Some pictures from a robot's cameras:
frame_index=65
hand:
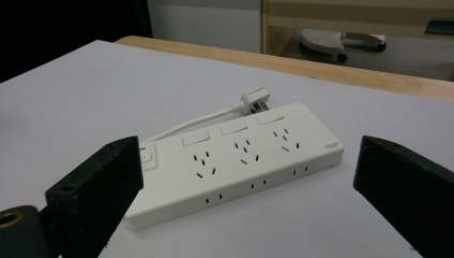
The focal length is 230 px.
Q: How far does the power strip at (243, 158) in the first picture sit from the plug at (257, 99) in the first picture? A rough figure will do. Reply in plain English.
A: They're about 9 centimeters apart.
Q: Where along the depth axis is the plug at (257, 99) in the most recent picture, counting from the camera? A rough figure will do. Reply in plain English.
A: Approximately 29 centimeters.
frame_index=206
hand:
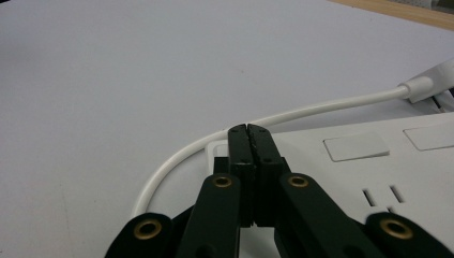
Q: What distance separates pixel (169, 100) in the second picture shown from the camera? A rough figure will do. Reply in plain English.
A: 19 centimeters from the camera.
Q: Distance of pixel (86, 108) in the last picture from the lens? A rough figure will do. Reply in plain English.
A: The camera is 18 centimeters from pixel (86, 108) in the last picture.
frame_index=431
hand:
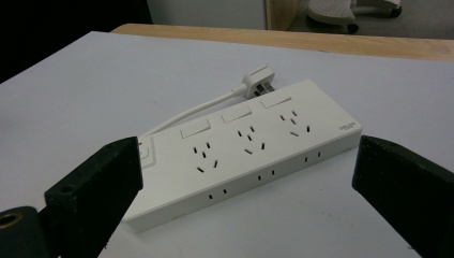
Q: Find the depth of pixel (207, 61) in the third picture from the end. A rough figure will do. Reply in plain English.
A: Around 45 centimeters.
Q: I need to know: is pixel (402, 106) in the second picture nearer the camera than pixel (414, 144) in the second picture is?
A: no
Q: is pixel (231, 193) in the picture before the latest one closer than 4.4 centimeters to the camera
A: no
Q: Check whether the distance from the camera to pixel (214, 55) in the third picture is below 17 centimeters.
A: no
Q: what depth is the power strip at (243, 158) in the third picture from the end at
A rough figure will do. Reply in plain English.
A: Roughly 23 centimeters.
